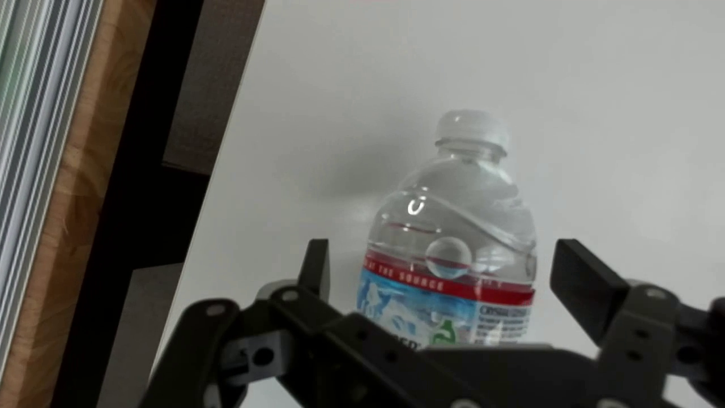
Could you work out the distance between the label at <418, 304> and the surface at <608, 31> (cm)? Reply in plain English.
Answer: They're about 15 cm apart.
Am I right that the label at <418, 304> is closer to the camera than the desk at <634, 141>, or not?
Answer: Yes
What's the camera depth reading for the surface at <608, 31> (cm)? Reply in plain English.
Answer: The surface at <608, 31> sits about 19 cm away.
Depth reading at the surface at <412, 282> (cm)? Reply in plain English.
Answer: Around 14 cm.
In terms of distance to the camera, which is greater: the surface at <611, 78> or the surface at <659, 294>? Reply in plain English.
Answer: I think the surface at <611, 78>.
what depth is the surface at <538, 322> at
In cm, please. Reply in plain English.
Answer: Roughly 19 cm from the viewpoint.
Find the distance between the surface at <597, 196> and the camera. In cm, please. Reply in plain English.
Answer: The surface at <597, 196> sits about 18 cm away.
